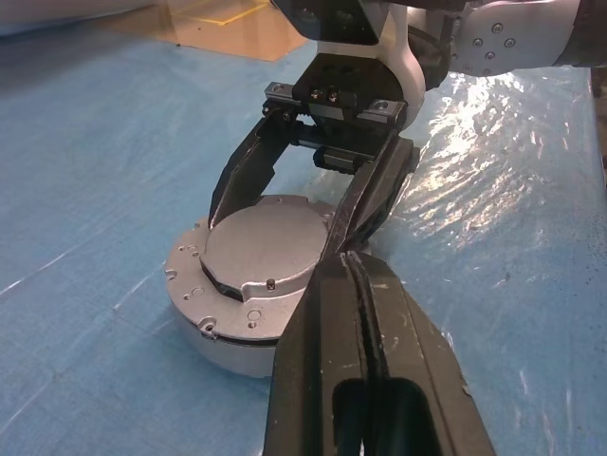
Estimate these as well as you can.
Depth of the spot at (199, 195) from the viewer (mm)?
273 mm
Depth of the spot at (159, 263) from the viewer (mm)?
226 mm
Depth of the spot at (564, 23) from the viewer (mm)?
205 mm
